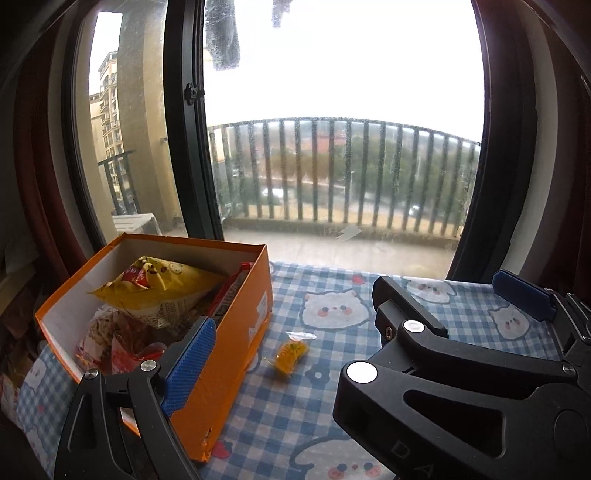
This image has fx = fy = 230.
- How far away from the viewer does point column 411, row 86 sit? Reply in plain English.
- The scene depth at point column 411, row 86 is 13.8 inches.
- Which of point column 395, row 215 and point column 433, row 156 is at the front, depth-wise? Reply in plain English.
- Looking at point column 395, row 215 and point column 433, row 156, the camera sits closer to point column 433, row 156.
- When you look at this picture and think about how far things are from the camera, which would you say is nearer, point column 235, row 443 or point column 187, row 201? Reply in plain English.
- Weighing point column 235, row 443 against point column 187, row 201 for camera distance, the nearer is point column 235, row 443.
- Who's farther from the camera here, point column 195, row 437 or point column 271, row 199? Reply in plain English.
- When point column 195, row 437 and point column 271, row 199 are compared by camera distance, the farther is point column 271, row 199.
